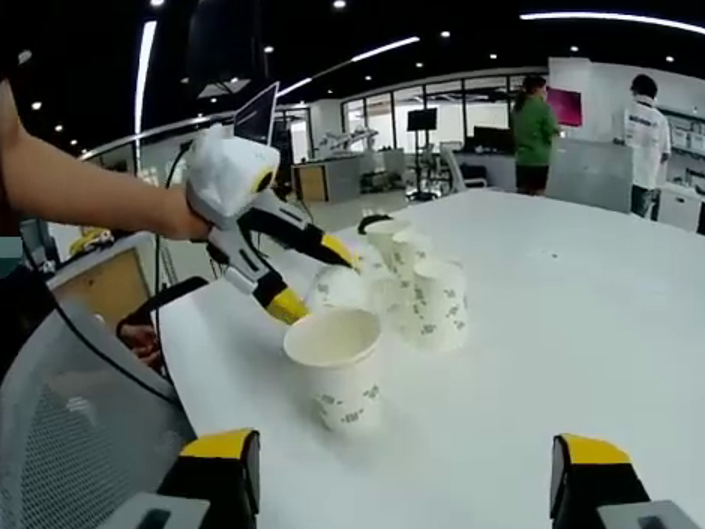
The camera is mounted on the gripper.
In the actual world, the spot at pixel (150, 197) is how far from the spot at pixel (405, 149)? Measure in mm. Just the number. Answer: 5346
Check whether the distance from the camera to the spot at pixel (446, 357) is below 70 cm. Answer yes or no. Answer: Yes
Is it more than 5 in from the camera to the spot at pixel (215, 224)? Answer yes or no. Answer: Yes
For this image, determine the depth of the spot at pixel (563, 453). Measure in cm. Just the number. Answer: 7.3
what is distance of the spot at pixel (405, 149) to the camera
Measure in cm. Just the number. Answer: 514.4
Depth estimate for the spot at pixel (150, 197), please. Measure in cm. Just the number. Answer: 27.9
